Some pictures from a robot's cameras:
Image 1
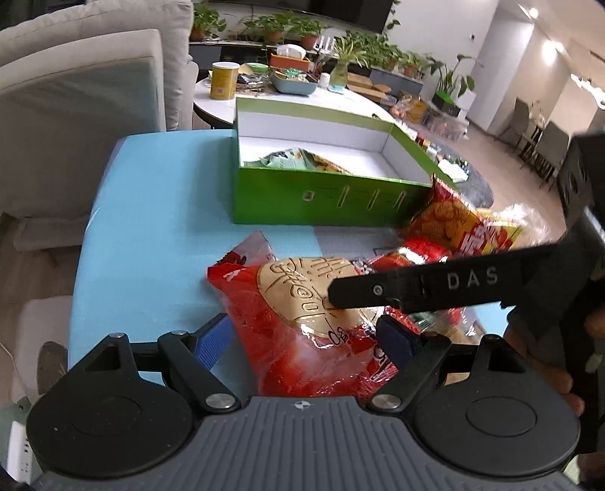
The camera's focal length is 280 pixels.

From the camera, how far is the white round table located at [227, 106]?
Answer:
73.5 cm
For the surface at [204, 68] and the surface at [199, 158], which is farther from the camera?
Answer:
the surface at [204, 68]
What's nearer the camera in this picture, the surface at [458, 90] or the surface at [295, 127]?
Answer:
the surface at [295, 127]
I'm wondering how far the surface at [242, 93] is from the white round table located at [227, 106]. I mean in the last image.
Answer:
14.2 cm
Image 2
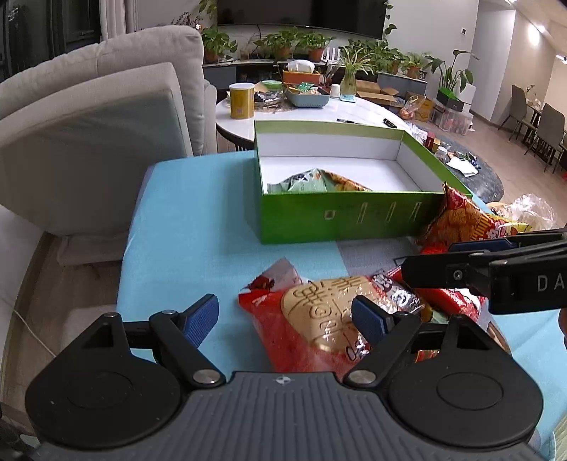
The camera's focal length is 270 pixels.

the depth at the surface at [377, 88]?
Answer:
209.1 cm
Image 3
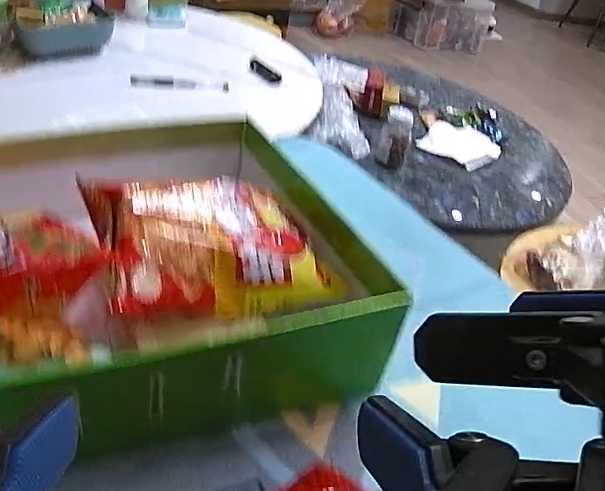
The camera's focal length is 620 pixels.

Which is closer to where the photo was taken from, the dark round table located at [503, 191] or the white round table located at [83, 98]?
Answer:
the white round table
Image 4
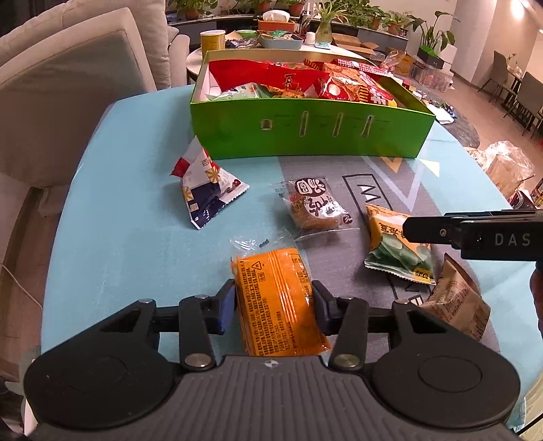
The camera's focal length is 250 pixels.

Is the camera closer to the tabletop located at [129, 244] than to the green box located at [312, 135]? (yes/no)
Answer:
yes
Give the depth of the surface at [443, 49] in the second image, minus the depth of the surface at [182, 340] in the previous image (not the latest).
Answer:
178.5 cm
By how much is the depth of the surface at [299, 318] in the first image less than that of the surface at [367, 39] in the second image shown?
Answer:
184.9 cm
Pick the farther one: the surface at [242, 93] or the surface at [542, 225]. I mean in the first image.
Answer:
the surface at [242, 93]
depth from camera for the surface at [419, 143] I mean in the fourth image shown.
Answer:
26.9 cm
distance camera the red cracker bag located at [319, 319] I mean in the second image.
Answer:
15.8 cm
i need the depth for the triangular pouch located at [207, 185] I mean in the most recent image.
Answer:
19.9 cm
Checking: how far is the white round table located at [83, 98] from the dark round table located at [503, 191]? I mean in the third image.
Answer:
65.6 cm
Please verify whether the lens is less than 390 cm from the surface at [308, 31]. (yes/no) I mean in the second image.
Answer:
yes
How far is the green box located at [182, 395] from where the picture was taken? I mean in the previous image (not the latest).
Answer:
25.9 cm
